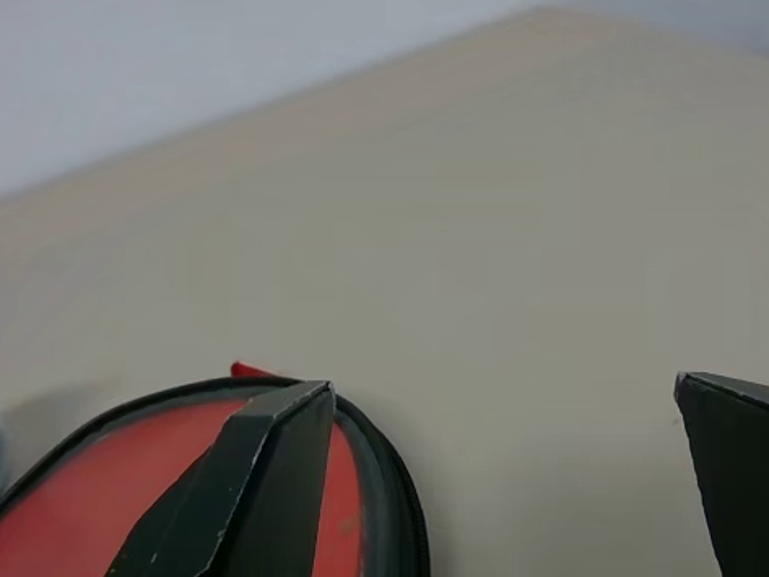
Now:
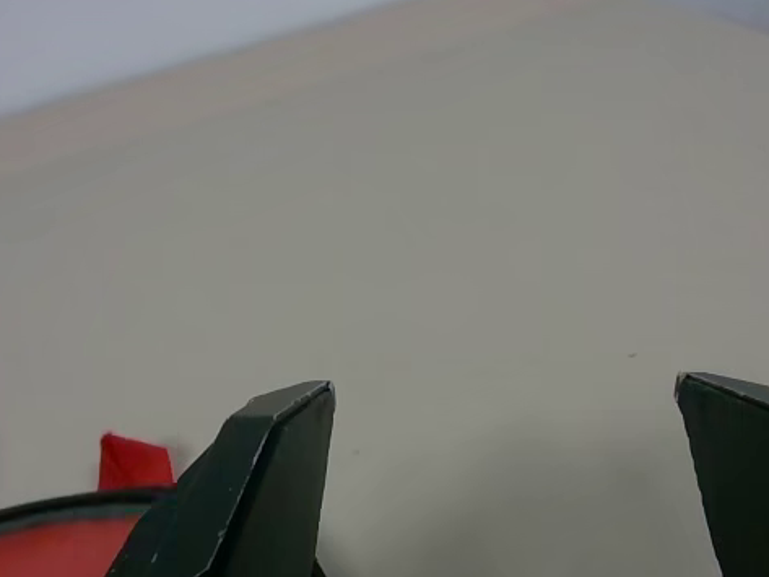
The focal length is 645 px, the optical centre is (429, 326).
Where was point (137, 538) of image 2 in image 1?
on the gripper
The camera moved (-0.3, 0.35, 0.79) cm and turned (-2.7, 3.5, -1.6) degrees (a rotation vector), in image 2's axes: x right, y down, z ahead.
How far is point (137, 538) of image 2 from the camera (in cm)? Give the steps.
Match in image 1: it moves with the camera, so can't triangulate
Depth by eye ≈ 6.2 cm
